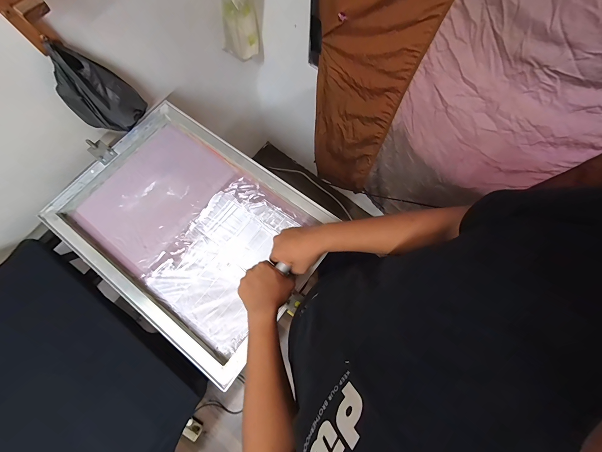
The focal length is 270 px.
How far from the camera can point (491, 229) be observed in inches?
13.88

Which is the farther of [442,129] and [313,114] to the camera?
[313,114]

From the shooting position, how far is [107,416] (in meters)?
0.57

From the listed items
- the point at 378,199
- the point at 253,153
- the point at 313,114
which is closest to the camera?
the point at 313,114

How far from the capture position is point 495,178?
2.482 feet

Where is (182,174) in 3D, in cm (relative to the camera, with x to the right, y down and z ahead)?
(-33.3, -14.3, 75.2)

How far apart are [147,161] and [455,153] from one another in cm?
88.4

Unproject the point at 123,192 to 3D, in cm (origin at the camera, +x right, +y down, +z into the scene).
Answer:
(-48.9, -9.1, 73.7)

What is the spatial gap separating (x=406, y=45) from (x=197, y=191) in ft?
2.15

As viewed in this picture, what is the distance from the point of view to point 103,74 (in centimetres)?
66.8

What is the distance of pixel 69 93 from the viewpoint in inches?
25.54

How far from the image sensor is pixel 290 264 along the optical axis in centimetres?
54.1

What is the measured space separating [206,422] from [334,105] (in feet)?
5.09

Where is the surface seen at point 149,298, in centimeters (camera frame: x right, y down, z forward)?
(-36.0, 17.2, 63.7)

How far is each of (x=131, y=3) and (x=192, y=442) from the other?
1.72 metres

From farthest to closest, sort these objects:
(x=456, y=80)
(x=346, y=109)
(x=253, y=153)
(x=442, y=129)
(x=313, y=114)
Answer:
(x=253, y=153), (x=313, y=114), (x=346, y=109), (x=442, y=129), (x=456, y=80)

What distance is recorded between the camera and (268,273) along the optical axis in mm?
520

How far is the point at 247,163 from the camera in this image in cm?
73.5

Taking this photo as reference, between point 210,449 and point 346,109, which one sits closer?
point 346,109

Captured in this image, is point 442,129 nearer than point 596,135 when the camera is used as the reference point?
No

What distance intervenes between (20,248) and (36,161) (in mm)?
253

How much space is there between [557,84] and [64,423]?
4.226 ft

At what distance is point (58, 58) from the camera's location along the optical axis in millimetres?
599
